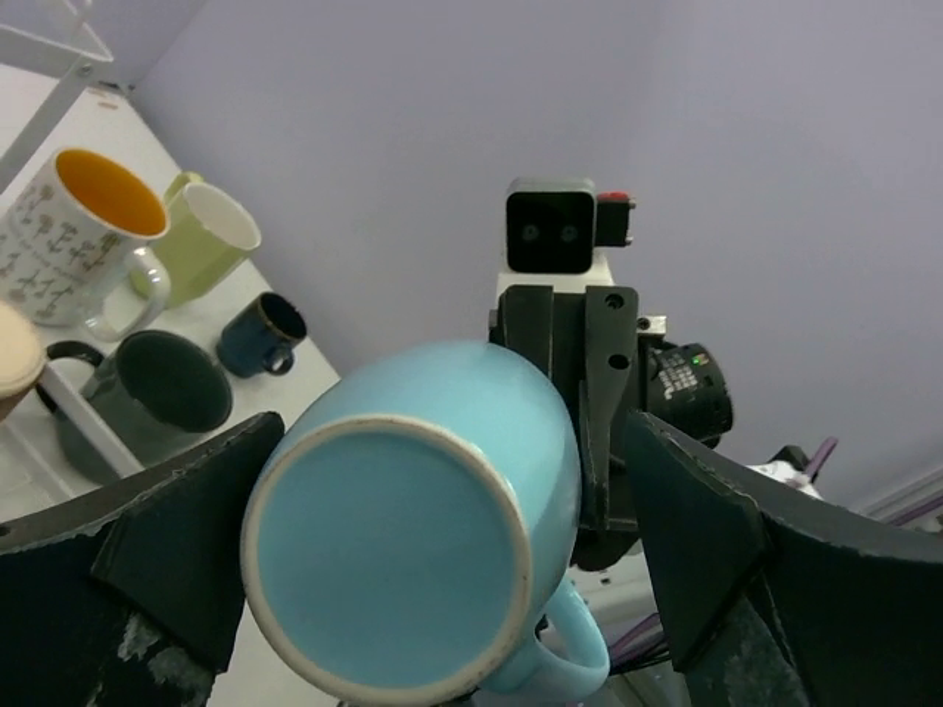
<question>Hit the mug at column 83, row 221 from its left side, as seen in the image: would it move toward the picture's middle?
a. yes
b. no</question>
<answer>a. yes</answer>
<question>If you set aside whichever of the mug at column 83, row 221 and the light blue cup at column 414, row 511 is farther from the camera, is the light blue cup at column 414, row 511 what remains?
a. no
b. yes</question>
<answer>b. yes</answer>
